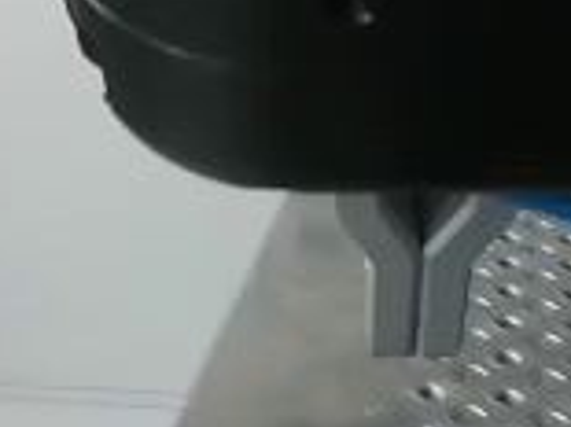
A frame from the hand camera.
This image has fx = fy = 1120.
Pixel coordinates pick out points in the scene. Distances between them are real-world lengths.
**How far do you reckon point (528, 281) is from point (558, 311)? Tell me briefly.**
~0.02 m

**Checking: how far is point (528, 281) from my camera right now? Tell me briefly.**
Estimated at 0.34 m.

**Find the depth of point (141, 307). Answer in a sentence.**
That's 1.44 m.

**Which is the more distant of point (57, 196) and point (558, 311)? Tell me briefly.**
point (57, 196)

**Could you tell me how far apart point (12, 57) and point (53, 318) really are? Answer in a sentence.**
The distance is about 0.35 m.

